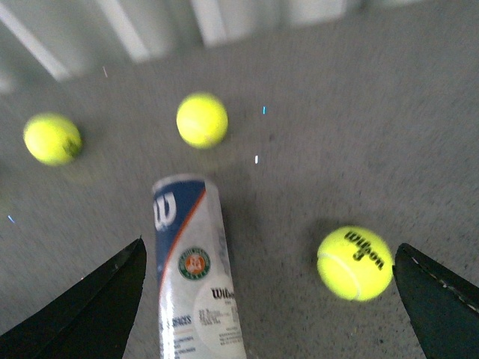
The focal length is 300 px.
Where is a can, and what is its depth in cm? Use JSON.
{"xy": [198, 319], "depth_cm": 25.7}
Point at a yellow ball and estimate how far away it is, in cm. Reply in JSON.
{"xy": [355, 259], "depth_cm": 26.2}
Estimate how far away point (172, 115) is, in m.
0.474
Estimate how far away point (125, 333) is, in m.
0.088
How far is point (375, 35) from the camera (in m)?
0.470
